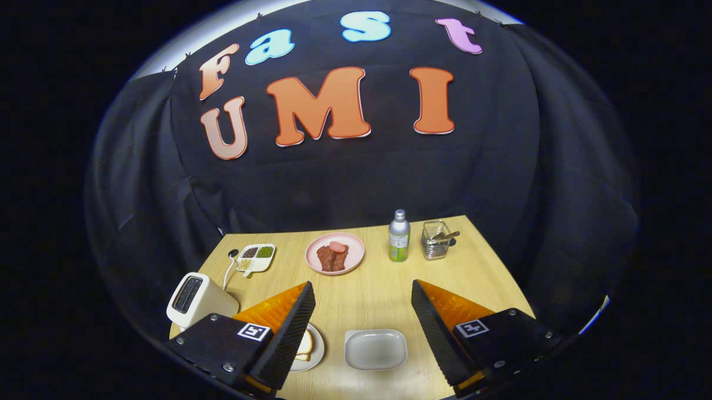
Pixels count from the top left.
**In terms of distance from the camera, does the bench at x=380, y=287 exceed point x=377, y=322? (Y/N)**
Y

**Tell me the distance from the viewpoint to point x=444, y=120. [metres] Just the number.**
0.627

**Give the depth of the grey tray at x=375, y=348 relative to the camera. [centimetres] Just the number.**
31.4

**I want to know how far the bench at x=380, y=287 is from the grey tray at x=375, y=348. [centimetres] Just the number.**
22.0

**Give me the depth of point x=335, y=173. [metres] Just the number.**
0.789

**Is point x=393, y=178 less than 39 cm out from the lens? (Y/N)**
N

